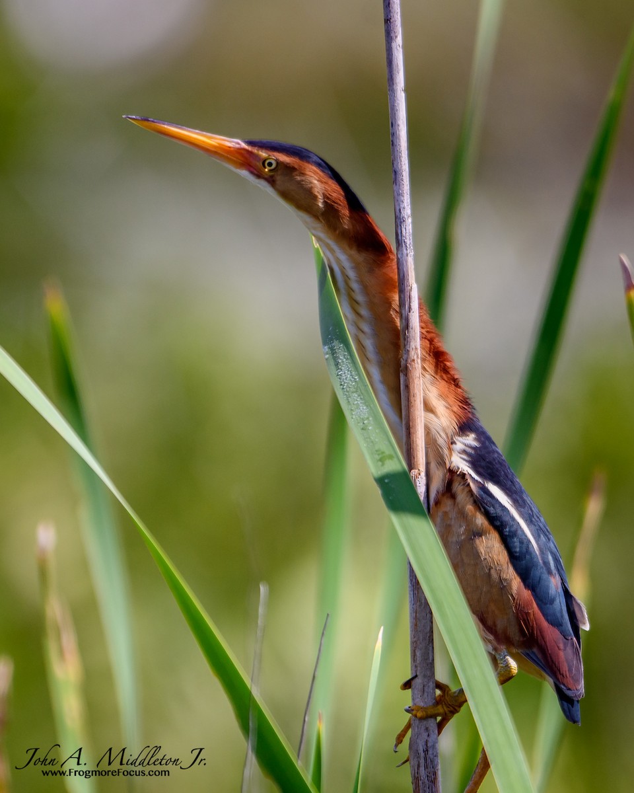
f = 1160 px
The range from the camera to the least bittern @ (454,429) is 41.5 cm.
